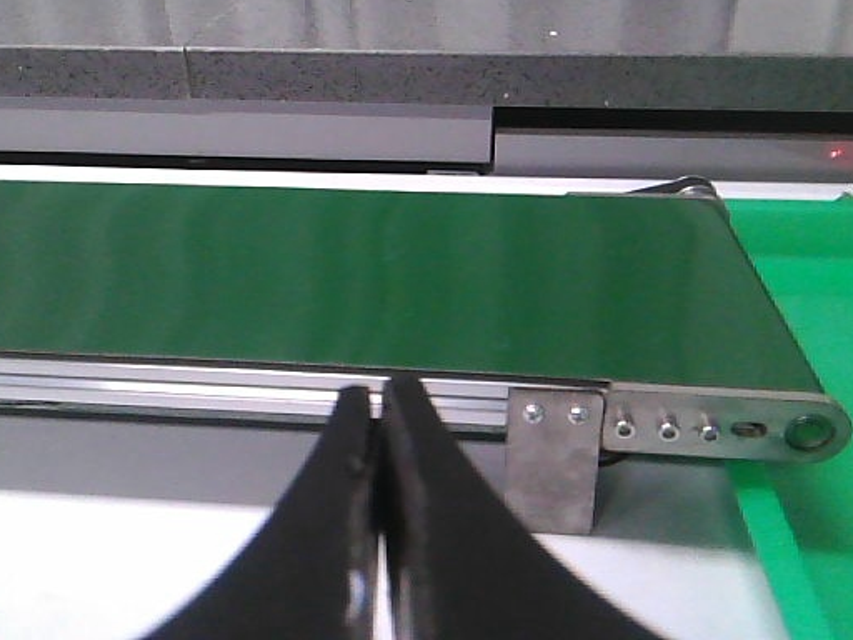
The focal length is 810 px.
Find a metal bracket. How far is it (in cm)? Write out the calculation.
Position in the image: (553, 424)
Endpoints: (506, 457), (597, 463)
Apparent size = sqrt((597 - 506)^2 + (463 - 457)^2) = 91 px
True size ≈ 3.2 cm
Distance = focal length * true size / apparent size = 810 * 3.2 / 91 = 28.5 cm
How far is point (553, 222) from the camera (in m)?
0.388
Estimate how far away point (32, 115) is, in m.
0.623
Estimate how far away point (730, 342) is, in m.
0.302
